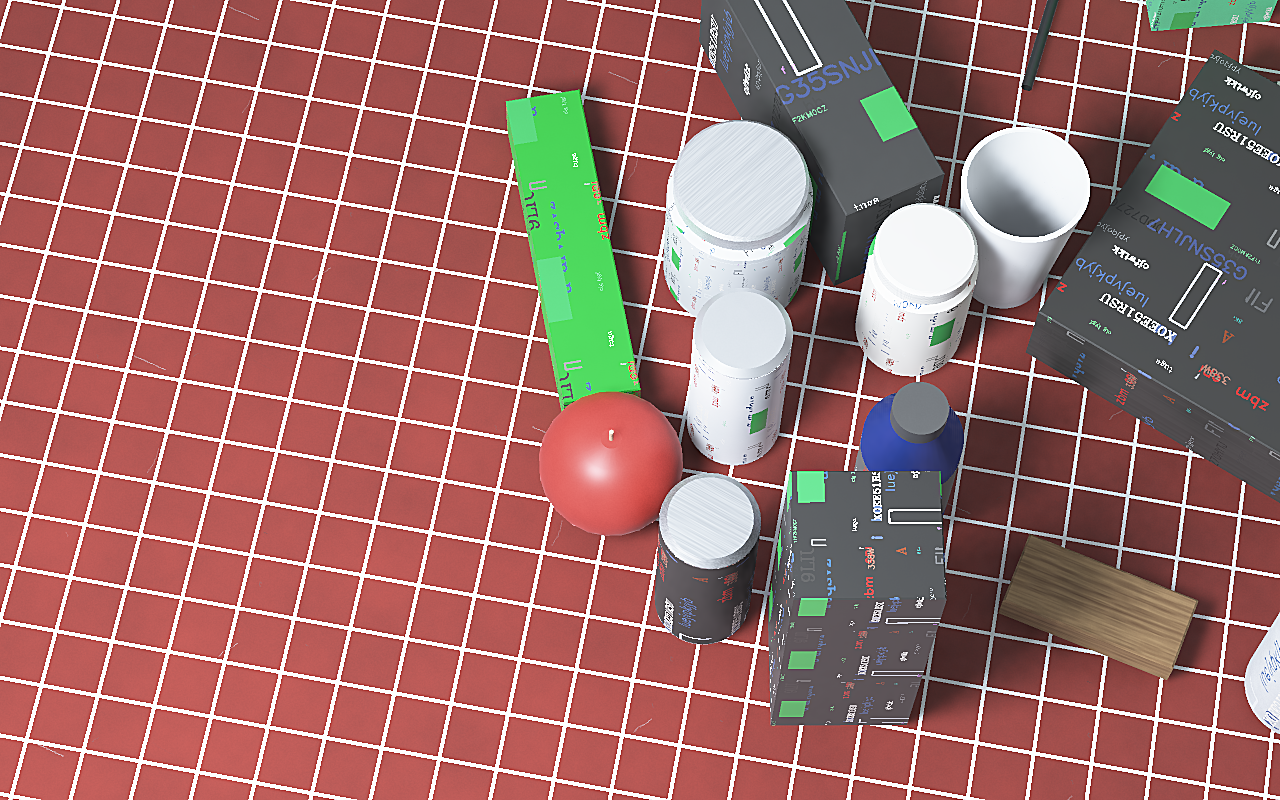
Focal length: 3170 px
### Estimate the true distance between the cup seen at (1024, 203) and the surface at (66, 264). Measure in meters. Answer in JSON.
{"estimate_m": 0.56}

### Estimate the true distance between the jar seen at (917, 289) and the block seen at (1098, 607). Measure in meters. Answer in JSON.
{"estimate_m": 0.20}

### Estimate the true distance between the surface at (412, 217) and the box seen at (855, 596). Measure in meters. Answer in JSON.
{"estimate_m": 0.44}

